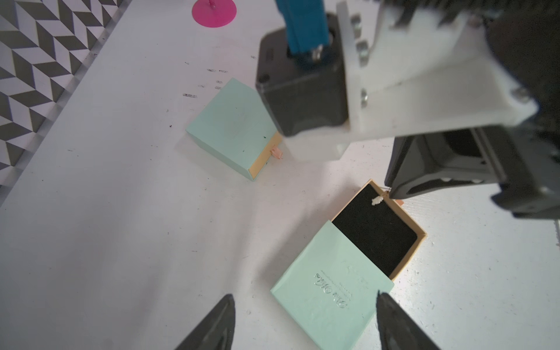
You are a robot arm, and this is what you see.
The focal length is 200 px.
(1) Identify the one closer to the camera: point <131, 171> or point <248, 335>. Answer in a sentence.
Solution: Point <248, 335> sits closer.
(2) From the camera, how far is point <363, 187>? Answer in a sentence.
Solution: It's roughly 0.242 metres from the lens.
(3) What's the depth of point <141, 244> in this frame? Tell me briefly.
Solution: 0.234 metres.
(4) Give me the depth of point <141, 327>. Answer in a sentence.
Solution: Point <141, 327> sits about 0.208 metres away.
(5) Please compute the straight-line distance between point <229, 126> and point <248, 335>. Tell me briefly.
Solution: Approximately 0.222 metres.
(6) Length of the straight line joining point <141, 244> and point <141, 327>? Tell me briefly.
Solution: 0.081 metres
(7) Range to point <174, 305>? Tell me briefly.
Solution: Somewhere near 0.215 metres.
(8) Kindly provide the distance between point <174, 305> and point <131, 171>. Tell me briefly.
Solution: Straight line: 0.171 metres.
